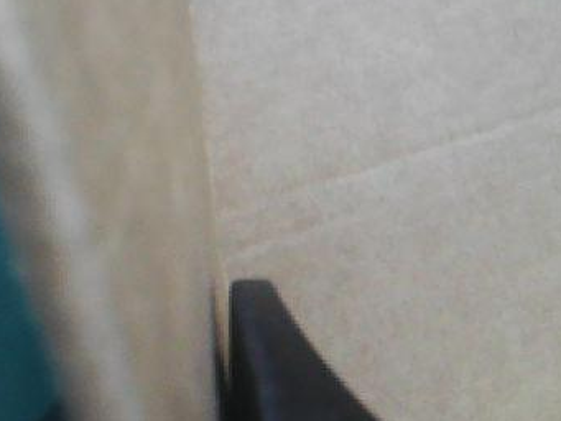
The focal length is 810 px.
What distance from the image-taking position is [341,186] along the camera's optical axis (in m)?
0.212

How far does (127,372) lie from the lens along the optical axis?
91 millimetres

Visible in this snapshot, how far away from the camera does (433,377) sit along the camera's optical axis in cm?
22.2

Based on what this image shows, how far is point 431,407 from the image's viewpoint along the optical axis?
0.223 metres

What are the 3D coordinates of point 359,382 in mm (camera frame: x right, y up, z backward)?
(20, -44, -219)

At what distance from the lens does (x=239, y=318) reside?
4.09 inches

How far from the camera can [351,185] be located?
0.213 metres

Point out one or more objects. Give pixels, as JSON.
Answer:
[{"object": "brown cardboard box", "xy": [415, 101]}]

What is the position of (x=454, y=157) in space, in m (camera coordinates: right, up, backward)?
(0.045, 0.014, -0.216)

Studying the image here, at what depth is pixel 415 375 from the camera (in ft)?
0.726

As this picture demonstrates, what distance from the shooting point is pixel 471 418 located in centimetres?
22.5
